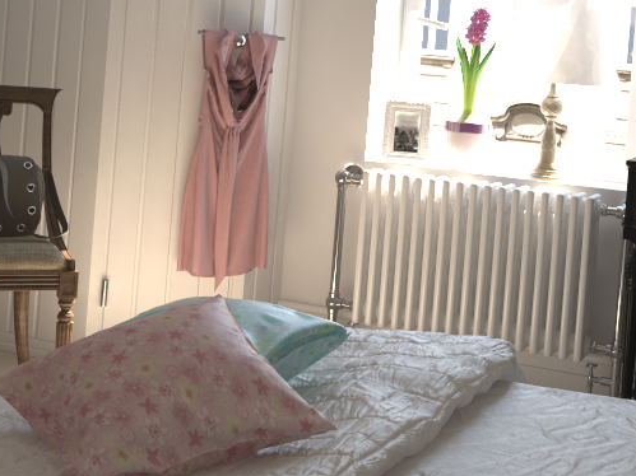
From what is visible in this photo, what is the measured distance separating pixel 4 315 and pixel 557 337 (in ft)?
5.98

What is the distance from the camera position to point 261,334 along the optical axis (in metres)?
1.89

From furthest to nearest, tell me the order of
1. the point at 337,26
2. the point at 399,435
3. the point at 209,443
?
the point at 337,26, the point at 399,435, the point at 209,443

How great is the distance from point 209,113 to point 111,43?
387mm

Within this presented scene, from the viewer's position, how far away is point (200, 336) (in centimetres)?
165

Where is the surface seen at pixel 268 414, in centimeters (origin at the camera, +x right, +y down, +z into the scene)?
(-7, 24, 161)

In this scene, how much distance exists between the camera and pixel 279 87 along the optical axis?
394 cm

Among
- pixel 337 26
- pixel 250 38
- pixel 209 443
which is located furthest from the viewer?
pixel 337 26

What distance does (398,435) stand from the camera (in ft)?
5.58

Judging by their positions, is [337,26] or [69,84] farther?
[337,26]

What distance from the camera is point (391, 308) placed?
153 inches

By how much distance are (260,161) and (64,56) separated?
2.40 ft

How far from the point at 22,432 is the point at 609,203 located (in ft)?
7.85

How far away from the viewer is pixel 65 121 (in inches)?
146

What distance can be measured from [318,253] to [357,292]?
0.29 m

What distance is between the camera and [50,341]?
12.6 feet

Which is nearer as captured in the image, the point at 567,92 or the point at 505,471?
the point at 505,471

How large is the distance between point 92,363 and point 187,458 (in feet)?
0.65

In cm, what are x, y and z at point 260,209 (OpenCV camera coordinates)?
(-19, -10, 388)

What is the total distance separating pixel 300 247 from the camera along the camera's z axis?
4.13 meters

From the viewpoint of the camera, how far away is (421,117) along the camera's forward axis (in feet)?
13.0

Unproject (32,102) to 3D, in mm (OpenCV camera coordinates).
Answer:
(-878, -419, 3500)
